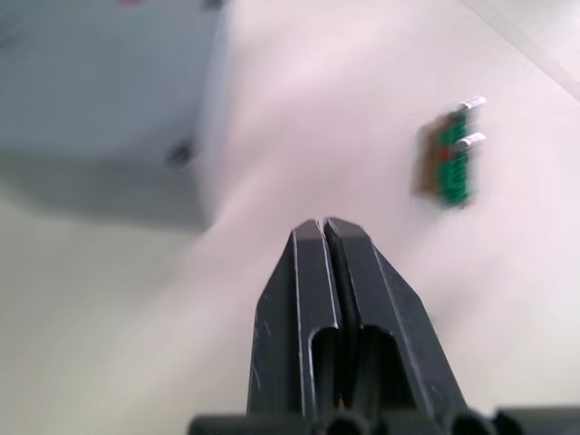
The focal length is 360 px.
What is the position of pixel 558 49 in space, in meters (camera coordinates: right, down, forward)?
(0.162, -0.100, 0.211)

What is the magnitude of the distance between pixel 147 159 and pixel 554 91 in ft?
0.717

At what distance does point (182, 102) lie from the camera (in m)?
0.104

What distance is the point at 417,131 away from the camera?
6.93 inches

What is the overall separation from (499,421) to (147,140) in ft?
0.326

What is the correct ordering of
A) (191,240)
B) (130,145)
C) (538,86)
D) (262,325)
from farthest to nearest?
(538,86), (191,240), (130,145), (262,325)

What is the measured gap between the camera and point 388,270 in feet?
0.238

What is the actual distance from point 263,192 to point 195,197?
0.042 m

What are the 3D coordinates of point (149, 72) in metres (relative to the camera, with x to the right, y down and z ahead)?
(-0.043, -0.043, 0.107)

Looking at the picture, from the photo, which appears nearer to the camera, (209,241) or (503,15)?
(209,241)

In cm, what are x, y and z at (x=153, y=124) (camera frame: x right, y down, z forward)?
(-3.9, -2.6, 10.1)

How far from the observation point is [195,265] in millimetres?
141

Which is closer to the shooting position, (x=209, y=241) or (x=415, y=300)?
(x=415, y=300)

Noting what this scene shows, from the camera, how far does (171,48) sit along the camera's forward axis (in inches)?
4.37

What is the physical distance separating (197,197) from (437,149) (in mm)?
118

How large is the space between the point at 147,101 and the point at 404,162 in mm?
117

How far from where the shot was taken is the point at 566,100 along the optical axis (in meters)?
0.194

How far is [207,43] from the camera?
0.113 m

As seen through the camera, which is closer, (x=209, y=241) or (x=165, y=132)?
(x=165, y=132)

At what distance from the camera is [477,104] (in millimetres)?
185

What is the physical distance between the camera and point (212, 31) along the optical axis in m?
0.115

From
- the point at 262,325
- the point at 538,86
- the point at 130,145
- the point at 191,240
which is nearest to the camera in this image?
the point at 262,325
